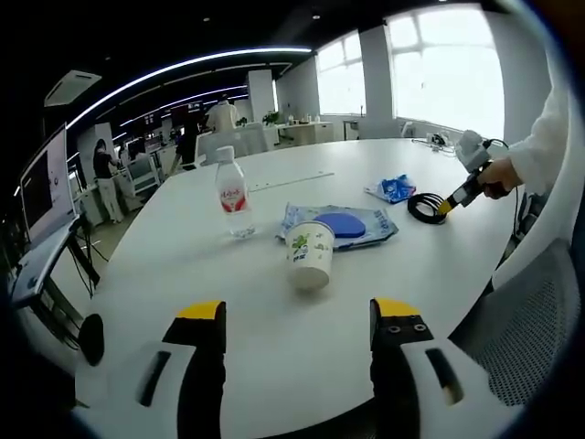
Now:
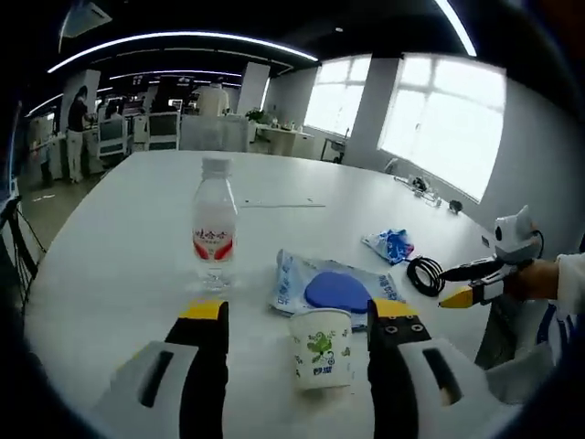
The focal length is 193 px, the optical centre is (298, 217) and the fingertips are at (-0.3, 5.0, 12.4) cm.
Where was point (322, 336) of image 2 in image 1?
[301, 237]
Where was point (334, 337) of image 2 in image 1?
[309, 237]
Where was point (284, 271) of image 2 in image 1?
[290, 215]
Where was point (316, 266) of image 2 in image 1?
[318, 211]
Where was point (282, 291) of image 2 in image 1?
[287, 227]
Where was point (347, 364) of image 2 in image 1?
[319, 255]
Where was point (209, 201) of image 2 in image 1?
[226, 178]
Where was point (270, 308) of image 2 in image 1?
[277, 240]
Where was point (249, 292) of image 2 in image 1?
[265, 235]
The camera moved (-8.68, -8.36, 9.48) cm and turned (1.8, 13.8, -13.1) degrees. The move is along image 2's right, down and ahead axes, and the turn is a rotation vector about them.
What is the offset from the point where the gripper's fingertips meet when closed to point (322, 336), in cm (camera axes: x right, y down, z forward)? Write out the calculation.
In image 1: (301, 237)
Lens distortion: too large to triangulate
Depth by eye ≈ 15.7 cm
Right of the camera ≈ 2.3 cm
Down from the camera ≈ 11.2 cm
Offset = (right, down, depth) - fingertips = (2.3, 11.2, 15.7) - (-0.3, 5.0, 12.4) = (2.6, 6.2, 3.3) cm
Between the fingers? no
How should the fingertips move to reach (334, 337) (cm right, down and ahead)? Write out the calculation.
In image 1: (309, 237)
Lens distortion: too large to triangulate
Depth by eye ≈ 15.5 cm
Right of the camera ≈ 3.4 cm
Down from the camera ≈ 11.4 cm
Offset = (right, down, depth) - fingertips = (3.4, 11.4, 15.5) - (-0.3, 5.0, 12.4) = (3.7, 6.4, 3.1) cm
Between the fingers? no
